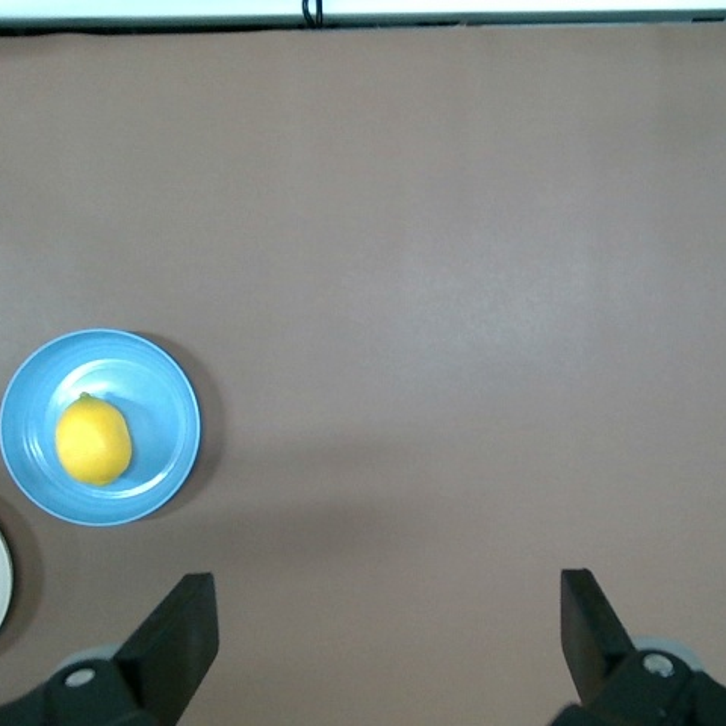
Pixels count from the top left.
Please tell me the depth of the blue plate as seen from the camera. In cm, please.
59.9cm.
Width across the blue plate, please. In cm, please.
19.5cm.
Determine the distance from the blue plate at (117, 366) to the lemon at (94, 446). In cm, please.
9.2cm.
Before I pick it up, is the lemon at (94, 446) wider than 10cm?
No.
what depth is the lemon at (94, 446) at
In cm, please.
54.7cm.
